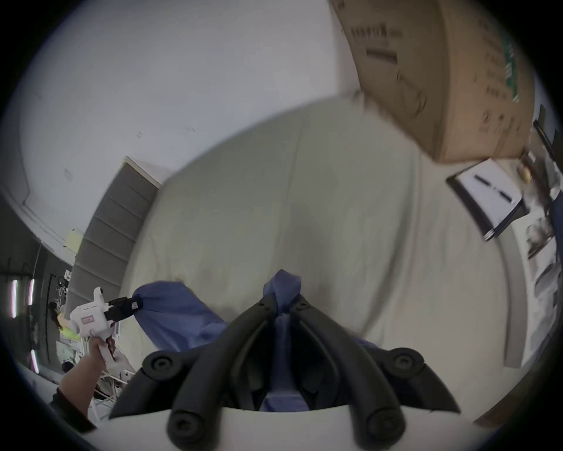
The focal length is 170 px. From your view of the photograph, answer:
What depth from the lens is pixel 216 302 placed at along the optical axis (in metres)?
0.34

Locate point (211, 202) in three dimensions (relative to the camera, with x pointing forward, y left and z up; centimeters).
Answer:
(54.0, 24.1, 8.0)

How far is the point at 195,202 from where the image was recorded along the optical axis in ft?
1.97

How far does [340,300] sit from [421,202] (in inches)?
9.75

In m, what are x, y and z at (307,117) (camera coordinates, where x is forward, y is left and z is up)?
(0.577, -0.107, 0.435)

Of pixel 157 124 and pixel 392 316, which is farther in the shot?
pixel 157 124

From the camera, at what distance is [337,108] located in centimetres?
53.5

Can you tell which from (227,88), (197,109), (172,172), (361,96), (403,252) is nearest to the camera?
(403,252)

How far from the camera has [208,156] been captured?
2.667 ft

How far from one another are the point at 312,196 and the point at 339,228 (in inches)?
4.14

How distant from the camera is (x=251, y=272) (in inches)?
13.36

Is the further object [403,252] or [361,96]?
[361,96]

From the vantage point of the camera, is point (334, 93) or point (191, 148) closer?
point (334, 93)

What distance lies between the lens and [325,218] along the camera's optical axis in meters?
0.33

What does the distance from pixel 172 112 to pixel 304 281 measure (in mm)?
1038

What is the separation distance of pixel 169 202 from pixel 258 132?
0.58 metres

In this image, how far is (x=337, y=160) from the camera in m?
0.39

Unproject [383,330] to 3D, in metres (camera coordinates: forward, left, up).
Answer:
(0.192, -0.156, -0.159)

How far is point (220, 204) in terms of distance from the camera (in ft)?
1.66

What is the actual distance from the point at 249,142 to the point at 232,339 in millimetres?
737

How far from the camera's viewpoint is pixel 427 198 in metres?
0.25

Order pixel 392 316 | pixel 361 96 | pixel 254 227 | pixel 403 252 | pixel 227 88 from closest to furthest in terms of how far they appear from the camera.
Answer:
pixel 392 316
pixel 403 252
pixel 254 227
pixel 361 96
pixel 227 88

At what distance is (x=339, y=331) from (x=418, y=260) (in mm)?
252
